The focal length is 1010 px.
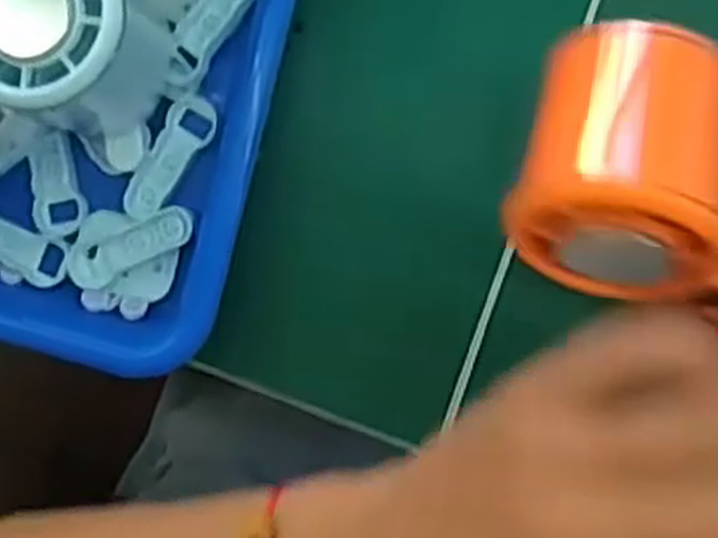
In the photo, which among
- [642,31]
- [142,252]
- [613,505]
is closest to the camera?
[613,505]

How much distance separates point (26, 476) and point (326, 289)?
0.255m

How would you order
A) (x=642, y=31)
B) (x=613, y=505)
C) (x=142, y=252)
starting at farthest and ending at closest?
(x=142, y=252) > (x=642, y=31) > (x=613, y=505)

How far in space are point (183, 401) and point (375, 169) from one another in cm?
22.7

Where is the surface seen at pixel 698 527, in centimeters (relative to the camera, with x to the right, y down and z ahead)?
(7.1, 5.3, 22.0)

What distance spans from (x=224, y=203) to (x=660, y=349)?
6.84 inches

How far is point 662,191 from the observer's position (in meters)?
0.256

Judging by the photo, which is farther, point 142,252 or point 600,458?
point 142,252

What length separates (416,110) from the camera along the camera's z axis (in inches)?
15.61

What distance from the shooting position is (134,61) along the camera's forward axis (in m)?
0.356

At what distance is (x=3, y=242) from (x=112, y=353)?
6.9cm

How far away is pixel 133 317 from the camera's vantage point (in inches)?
14.87

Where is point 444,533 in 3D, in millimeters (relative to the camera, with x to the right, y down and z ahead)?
(20, 62, 248)

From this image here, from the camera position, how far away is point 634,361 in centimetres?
24.0

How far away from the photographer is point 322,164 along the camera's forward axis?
15.96 inches

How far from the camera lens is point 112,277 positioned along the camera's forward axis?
0.382 m

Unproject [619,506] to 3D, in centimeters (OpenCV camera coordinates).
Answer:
(5.6, 5.1, 22.7)

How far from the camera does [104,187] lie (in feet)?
1.283

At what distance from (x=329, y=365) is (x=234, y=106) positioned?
4.75 inches

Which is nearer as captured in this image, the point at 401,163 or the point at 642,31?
the point at 642,31

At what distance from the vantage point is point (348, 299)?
0.419m

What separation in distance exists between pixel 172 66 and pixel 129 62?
0.059ft
